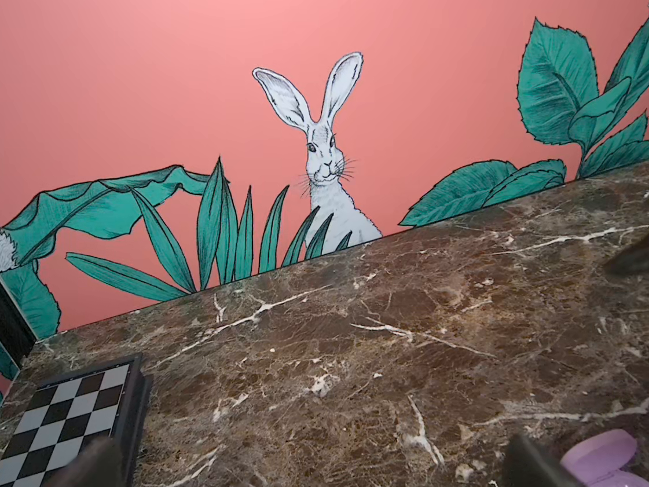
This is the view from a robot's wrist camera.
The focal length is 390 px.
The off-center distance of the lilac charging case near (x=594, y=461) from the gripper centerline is 21.3 cm to the right.
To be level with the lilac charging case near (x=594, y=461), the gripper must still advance 12.2 cm.
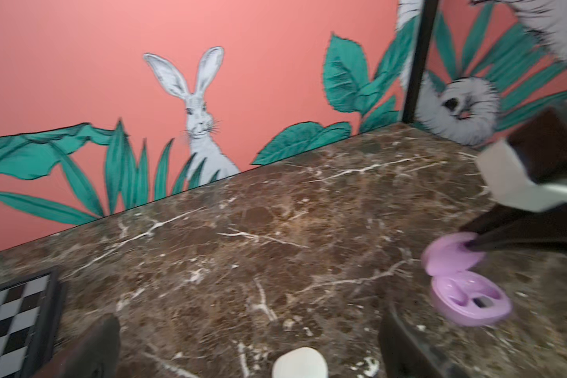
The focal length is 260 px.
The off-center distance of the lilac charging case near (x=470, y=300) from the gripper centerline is 18.1 cm to the right.
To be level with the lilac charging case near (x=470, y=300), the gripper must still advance 8.3 cm.
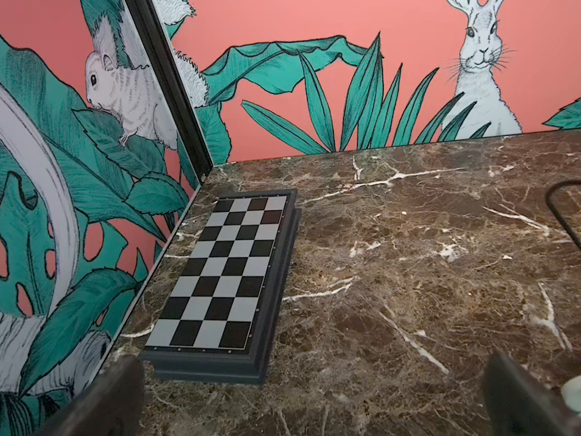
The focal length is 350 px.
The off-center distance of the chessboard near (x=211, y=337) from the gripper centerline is 9.7 cm to the left.
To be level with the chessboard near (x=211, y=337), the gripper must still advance 18.6 cm.
